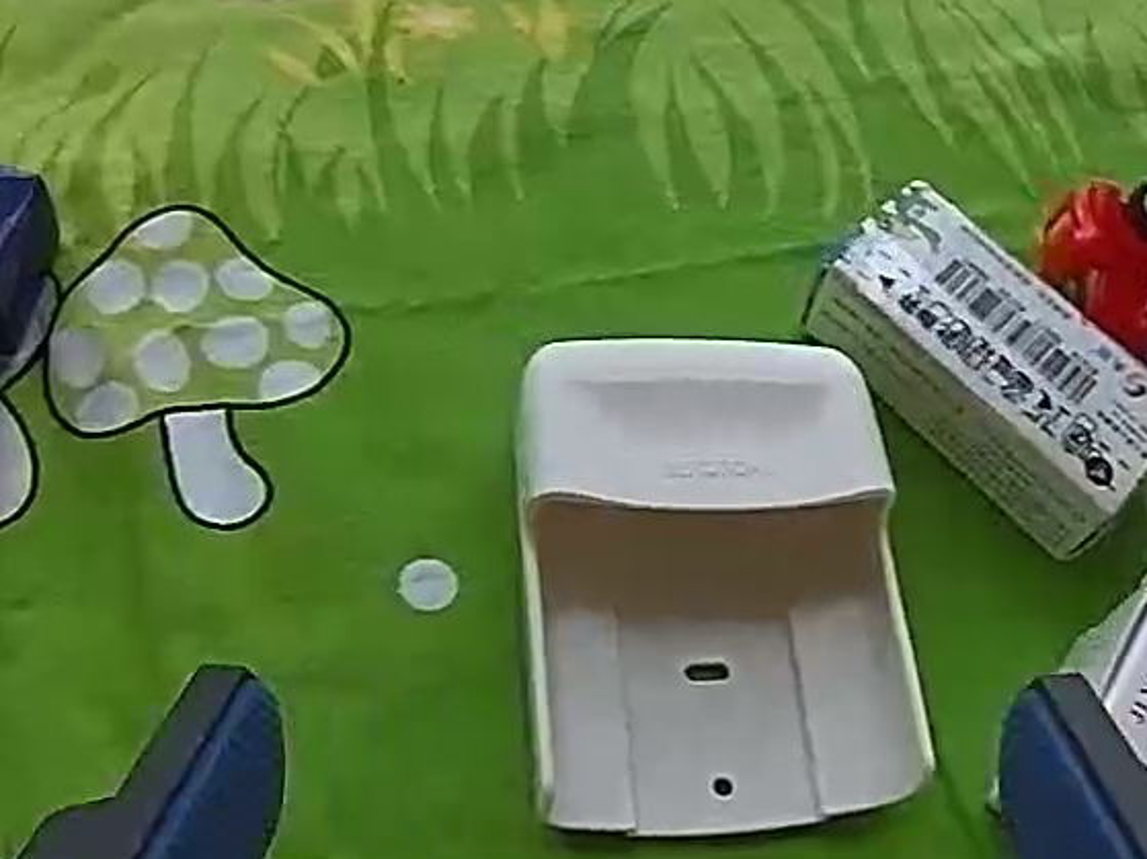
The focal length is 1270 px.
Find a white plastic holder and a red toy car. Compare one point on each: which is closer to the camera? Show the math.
White plastic holder: pixel (708, 566), depth ≈ 21.2 cm
Red toy car: pixel (1119, 253), depth ≈ 24.9 cm
Compare the depths: 21.2 < 24.9
Closer to the camera: white plastic holder
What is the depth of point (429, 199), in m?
0.261
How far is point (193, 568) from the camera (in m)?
0.205
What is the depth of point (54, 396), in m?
0.216
